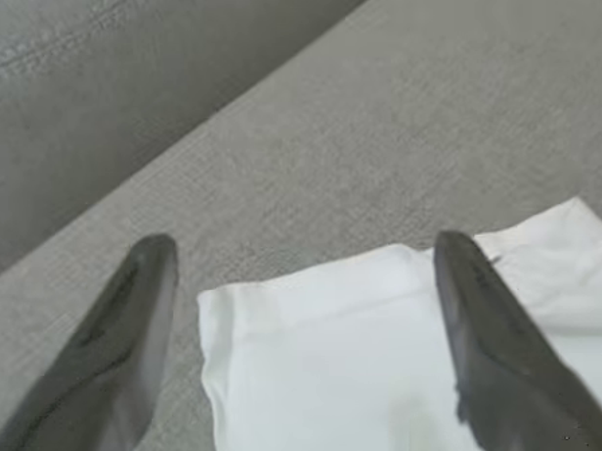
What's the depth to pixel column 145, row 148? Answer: about 34.0 centimetres
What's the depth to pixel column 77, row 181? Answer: about 33.2 centimetres
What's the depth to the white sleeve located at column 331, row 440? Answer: about 17.3 centimetres
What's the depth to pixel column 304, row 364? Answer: about 18.3 centimetres
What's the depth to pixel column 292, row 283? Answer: about 19.5 centimetres
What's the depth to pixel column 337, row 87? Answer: about 24.6 centimetres
